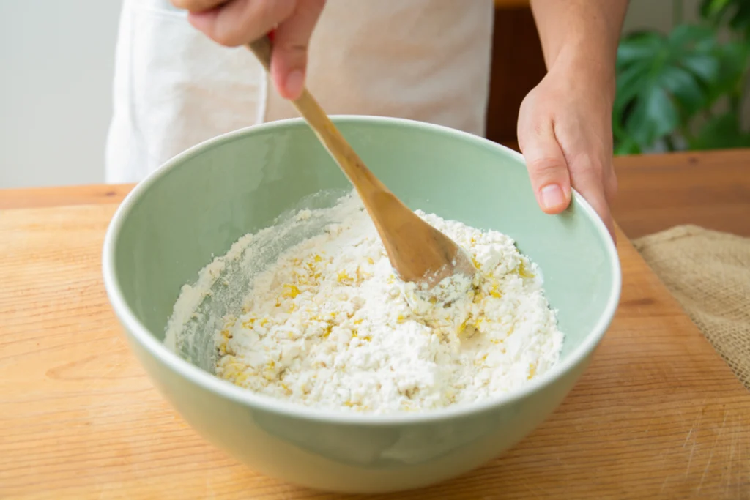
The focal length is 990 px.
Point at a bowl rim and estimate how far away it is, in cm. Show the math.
Position in the image: (335, 414)
Endpoints: (105, 280), (612, 317)
Size in pixels = √((612 − 105)² + (317 − 280)²) = 508 px
Actual size ≈ 26.0 cm
Depth = focal length × actual size / size in pixels = 990 × 26.0 / 508 = 50.7 cm
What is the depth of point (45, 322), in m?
0.666
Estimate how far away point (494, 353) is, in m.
0.610
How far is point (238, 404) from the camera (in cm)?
48.2
